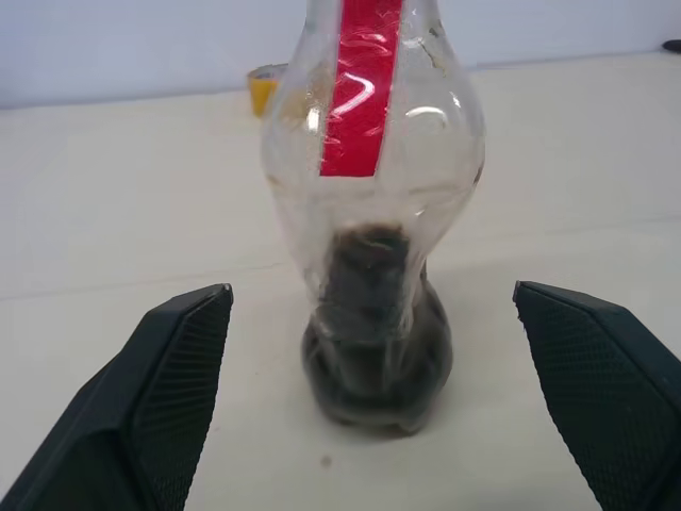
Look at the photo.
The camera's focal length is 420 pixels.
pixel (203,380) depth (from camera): 8.0 cm
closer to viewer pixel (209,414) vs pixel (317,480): pixel (209,414)
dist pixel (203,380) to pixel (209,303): 1.5 cm
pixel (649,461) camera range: 6.1 cm
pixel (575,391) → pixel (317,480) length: 8.4 cm
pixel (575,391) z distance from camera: 7.8 cm
